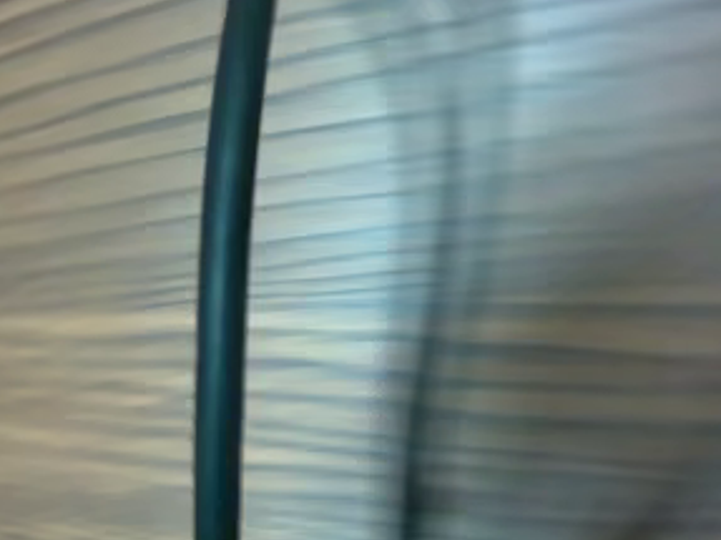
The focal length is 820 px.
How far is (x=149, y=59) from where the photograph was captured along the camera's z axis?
0.705 feet

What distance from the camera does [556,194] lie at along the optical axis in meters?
0.201

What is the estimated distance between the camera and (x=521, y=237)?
0.204 m

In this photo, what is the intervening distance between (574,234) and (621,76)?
1.43 inches

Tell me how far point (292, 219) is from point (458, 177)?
0.140 ft

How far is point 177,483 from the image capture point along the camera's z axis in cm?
23.1

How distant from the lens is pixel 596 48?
196mm

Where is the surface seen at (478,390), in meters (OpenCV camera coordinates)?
(0.029, 0.030, 0.211)

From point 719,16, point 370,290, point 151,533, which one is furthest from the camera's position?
point 151,533

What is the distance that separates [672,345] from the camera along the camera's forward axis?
0.201 m

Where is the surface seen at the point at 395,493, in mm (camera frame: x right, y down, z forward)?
(9, 59, 218)

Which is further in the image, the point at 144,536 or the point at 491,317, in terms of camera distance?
the point at 144,536

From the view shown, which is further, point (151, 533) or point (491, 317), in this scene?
point (151, 533)

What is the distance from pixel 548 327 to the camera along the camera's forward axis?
20.6cm

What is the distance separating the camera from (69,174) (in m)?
0.224

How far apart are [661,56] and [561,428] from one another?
88 mm

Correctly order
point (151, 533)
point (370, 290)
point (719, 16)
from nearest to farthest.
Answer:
point (719, 16) → point (370, 290) → point (151, 533)

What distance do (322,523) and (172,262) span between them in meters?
0.083

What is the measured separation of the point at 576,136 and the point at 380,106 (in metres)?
0.046

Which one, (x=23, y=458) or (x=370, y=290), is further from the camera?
(x=23, y=458)

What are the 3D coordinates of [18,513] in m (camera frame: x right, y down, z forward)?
(-0.108, 0.078, 0.243)

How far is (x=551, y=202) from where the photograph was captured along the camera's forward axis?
0.662 ft

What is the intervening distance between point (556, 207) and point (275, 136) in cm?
7.0
